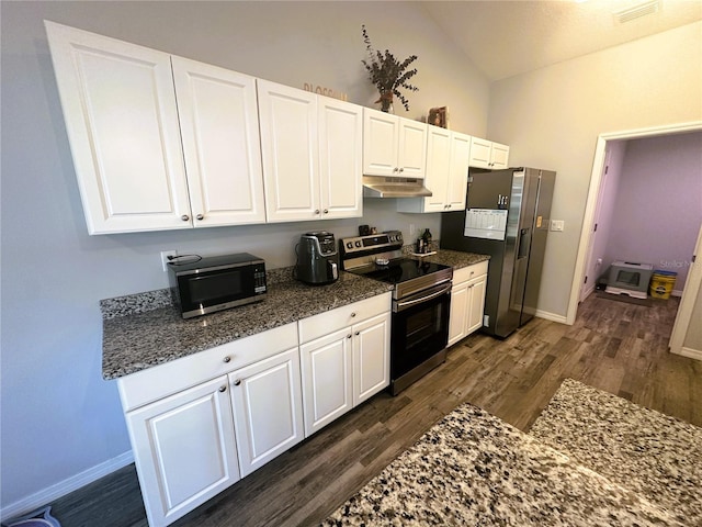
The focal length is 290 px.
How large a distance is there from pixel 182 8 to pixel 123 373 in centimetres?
191

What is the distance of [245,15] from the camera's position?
181 centimetres

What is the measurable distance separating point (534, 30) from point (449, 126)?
1.19m

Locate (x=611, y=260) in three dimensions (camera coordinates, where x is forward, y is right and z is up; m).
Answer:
(5.09, 4.63, 0.05)

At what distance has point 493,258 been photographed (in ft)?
10.0

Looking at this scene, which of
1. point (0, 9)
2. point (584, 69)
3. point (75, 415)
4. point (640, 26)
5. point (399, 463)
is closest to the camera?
point (399, 463)

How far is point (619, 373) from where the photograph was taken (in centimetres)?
262

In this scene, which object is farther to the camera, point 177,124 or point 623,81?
point 623,81

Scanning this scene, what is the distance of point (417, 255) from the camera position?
3.05 m

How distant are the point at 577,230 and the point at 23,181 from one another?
182 inches

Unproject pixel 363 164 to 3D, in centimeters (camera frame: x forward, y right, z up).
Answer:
(216, 10, 75)

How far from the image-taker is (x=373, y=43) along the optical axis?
248 centimetres

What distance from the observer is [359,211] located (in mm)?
2205

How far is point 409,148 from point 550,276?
259 centimetres

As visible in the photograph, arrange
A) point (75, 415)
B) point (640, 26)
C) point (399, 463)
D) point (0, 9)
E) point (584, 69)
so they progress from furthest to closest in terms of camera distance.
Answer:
1. point (584, 69)
2. point (640, 26)
3. point (75, 415)
4. point (0, 9)
5. point (399, 463)

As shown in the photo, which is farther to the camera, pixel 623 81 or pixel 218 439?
pixel 623 81

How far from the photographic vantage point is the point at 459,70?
3.32 m

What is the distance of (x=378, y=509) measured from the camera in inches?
21.7

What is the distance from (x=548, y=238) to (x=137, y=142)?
412cm

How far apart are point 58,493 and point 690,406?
4290mm

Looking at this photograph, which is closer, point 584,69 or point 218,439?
point 218,439

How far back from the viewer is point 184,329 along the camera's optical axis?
143 cm

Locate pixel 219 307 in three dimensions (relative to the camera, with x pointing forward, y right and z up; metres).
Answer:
(1.61, -0.73, -0.25)
